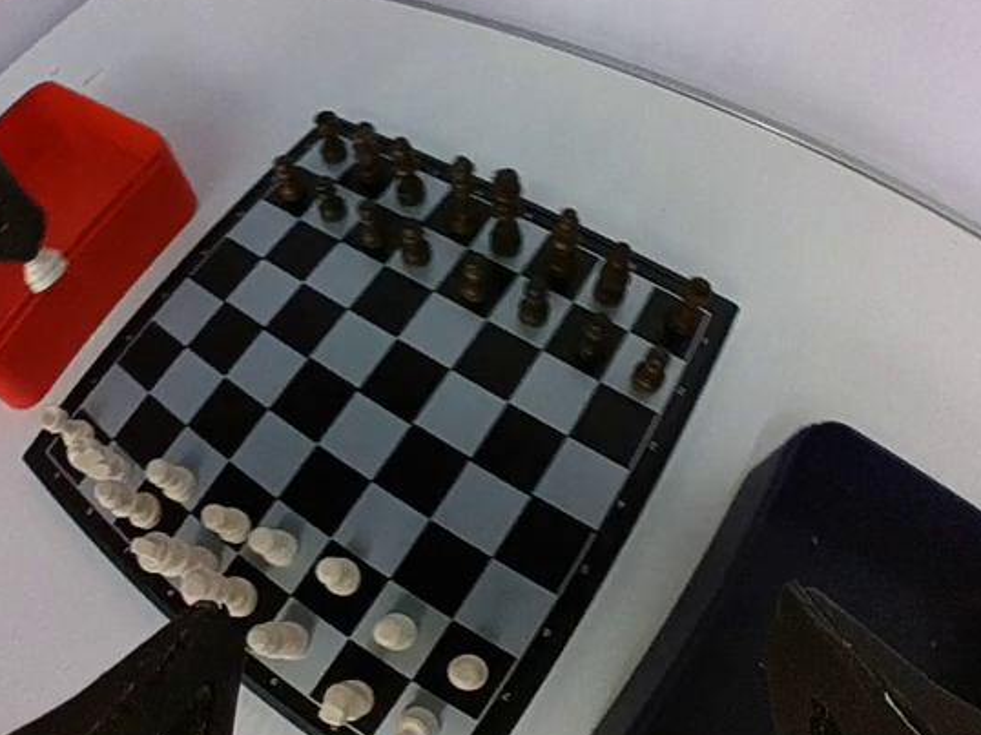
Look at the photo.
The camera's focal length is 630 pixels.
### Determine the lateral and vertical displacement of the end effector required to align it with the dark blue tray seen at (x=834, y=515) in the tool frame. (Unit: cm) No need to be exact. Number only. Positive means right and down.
[+16, +11]

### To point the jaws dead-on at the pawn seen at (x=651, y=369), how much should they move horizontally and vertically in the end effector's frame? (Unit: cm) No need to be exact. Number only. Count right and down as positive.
[+7, +5]

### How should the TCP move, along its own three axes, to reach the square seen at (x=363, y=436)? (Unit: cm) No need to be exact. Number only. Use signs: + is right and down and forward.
[-6, +8, +17]

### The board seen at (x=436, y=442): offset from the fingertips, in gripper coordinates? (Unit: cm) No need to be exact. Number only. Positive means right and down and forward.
[-3, +8, +17]

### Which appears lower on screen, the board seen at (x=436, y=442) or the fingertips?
the fingertips

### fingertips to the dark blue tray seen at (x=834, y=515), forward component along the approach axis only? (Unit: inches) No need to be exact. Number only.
5

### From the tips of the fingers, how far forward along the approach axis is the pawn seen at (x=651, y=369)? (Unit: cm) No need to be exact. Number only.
18

